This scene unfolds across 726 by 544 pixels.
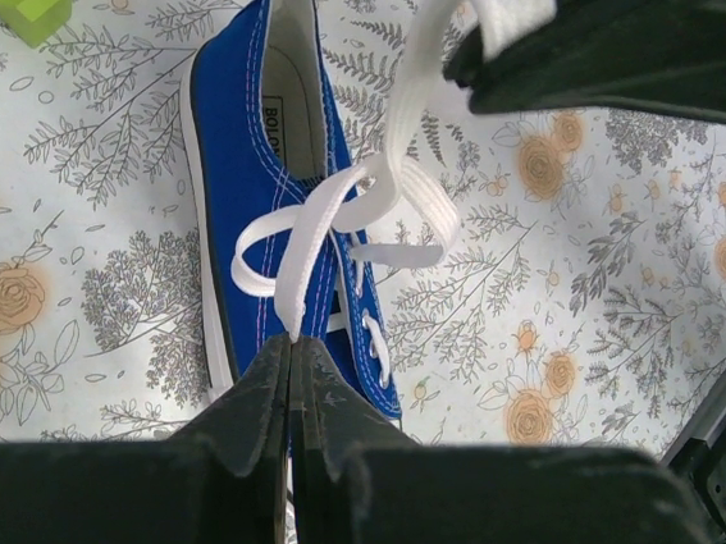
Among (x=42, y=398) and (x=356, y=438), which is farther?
(x=42, y=398)

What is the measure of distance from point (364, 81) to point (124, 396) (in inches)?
8.66

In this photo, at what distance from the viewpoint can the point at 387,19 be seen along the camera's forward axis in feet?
1.119

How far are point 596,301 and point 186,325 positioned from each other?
0.292 m

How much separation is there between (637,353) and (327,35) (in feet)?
1.040

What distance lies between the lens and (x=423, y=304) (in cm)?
33.5

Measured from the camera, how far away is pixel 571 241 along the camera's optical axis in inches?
15.88

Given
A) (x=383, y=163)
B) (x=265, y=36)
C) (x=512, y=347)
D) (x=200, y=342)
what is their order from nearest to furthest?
(x=383, y=163)
(x=265, y=36)
(x=200, y=342)
(x=512, y=347)

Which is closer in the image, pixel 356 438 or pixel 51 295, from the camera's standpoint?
pixel 356 438

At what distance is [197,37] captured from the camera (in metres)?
0.279

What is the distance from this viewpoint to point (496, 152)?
37.5 cm

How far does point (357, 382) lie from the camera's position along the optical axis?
0.257m

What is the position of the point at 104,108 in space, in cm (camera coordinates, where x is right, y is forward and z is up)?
(-12.4, 25.2, 7.9)

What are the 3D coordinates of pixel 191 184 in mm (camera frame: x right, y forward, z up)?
(-87, 271, 44)

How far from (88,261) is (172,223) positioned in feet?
0.142

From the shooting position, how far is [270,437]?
0.079 m

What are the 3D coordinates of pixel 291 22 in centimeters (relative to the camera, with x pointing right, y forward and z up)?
(-3.1, 23.0, 10.5)

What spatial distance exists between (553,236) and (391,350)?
15.4cm

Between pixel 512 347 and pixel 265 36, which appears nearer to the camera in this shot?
pixel 265 36

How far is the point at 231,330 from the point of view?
9.65 inches

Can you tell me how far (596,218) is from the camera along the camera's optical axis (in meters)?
0.419

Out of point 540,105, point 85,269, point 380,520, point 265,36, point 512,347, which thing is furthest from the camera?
point 512,347

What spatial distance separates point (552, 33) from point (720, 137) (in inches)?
19.90
